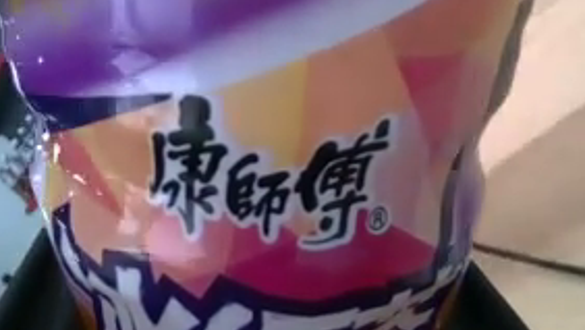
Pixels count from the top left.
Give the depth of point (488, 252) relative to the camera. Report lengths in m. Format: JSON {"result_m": 0.520}
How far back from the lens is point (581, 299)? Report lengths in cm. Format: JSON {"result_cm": 40.7}
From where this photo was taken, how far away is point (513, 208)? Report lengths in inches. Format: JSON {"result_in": 20.9}
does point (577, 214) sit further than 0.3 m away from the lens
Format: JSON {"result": true}
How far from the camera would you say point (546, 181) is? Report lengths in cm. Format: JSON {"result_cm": 52.2}
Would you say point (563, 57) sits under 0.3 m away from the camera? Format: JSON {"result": false}
